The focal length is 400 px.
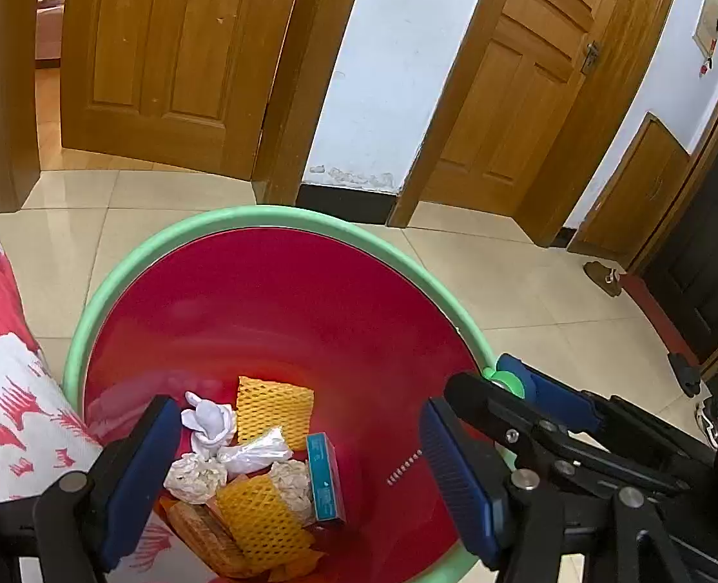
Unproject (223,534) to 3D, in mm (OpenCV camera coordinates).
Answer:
(-112, 214, 285)

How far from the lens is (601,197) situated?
5.643 feet

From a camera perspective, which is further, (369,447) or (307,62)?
(307,62)

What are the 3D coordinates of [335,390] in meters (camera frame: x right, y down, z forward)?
(-0.021, 0.093, 0.365)

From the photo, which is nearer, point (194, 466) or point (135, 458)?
point (135, 458)

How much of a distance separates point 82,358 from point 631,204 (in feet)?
7.97

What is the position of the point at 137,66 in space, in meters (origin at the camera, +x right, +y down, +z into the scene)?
(-0.697, -0.755, 0.996)

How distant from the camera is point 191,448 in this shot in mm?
344

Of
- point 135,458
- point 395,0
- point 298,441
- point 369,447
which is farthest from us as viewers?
point 395,0

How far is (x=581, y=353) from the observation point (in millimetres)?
1300

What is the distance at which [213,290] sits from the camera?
0.26 meters

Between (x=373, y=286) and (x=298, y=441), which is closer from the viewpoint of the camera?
(x=373, y=286)

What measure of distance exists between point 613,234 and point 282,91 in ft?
6.49

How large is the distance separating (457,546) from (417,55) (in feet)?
3.77

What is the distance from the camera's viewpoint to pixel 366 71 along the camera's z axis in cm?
97.4

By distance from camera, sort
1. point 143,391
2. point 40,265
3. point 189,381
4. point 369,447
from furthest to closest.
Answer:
point 40,265, point 369,447, point 189,381, point 143,391

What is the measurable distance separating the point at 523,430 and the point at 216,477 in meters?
0.30

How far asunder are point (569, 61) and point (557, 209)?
696 mm

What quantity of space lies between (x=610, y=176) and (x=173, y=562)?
2.14m

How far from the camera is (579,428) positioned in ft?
0.54

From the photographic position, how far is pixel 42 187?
37.41 inches

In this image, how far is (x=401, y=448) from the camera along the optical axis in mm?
301

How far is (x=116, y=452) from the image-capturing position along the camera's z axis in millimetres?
76
